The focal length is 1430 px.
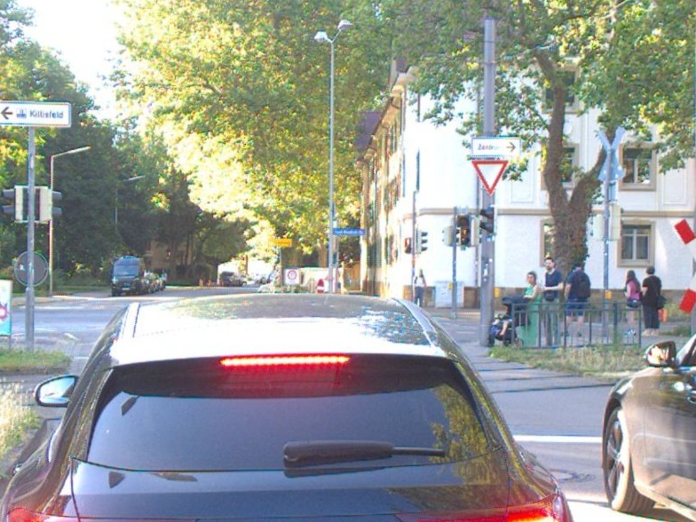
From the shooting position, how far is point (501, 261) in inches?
2326

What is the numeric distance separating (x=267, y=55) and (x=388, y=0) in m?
17.1

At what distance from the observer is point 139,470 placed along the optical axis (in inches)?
148

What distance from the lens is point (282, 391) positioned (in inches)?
155

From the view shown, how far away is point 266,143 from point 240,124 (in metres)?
2.64

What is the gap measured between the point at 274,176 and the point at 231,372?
2394 inches

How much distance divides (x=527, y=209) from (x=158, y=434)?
5560 cm

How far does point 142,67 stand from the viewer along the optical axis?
69555mm

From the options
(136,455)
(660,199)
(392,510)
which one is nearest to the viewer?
(392,510)

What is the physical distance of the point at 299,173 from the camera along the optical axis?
2642 inches

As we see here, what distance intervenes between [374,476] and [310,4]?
58.7 metres

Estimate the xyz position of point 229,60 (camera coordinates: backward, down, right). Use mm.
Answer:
(-61690, -8238, -5143)

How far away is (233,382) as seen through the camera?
13.1 feet

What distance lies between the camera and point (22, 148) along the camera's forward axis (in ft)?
226

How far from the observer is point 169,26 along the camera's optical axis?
212 feet

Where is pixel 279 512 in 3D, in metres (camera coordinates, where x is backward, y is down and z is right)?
(-3.54, 0.59, -0.17)

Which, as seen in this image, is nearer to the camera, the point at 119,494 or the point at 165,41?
the point at 119,494

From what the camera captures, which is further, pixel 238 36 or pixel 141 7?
pixel 141 7

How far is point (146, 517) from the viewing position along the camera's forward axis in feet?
11.9

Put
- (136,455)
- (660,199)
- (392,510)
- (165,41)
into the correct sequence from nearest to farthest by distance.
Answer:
(392,510) → (136,455) → (660,199) → (165,41)

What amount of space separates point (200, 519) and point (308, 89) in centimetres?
6057

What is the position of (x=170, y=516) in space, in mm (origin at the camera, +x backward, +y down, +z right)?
(-3589, 612, -446)

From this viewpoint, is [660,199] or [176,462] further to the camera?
[660,199]
